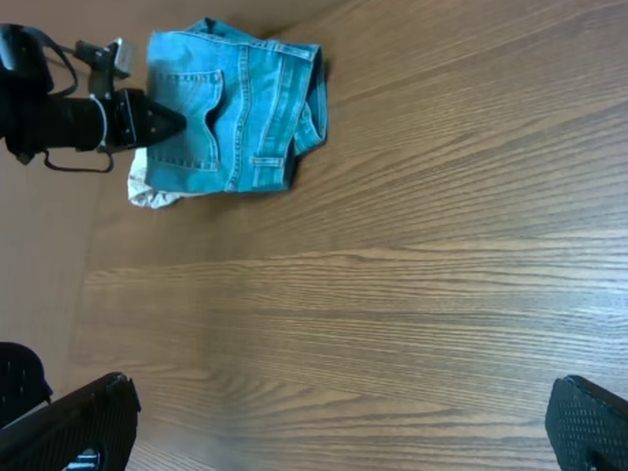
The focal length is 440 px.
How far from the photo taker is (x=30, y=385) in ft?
1.291

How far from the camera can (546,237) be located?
0.392 metres

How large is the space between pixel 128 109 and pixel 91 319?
54.4 cm

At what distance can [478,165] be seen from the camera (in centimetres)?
45.2

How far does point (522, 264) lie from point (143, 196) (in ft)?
2.146

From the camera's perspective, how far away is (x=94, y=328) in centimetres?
89.3

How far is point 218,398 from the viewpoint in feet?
2.046

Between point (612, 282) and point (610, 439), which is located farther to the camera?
point (612, 282)

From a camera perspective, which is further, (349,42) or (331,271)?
(349,42)

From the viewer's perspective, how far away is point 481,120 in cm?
46.1

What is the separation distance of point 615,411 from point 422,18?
56.7 cm

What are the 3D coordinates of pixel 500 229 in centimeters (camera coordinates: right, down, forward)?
(18.3, -0.6, 42.2)

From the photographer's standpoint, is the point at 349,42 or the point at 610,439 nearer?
the point at 610,439

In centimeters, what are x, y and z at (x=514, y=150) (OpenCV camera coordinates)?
(20.1, -8.5, 43.1)

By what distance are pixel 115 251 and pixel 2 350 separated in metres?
0.551

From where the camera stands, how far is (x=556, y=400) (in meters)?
0.090

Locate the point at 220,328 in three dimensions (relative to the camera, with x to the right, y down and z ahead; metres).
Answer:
(-0.136, 0.136, 0.655)

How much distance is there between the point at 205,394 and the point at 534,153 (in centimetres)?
53.2

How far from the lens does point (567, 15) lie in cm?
42.6

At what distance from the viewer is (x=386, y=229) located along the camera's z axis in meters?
0.508

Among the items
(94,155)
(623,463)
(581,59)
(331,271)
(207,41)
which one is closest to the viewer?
(623,463)

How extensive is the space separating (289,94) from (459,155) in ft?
0.842

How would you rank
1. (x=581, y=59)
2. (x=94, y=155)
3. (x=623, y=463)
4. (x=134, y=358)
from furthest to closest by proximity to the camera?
(x=94, y=155)
(x=134, y=358)
(x=581, y=59)
(x=623, y=463)
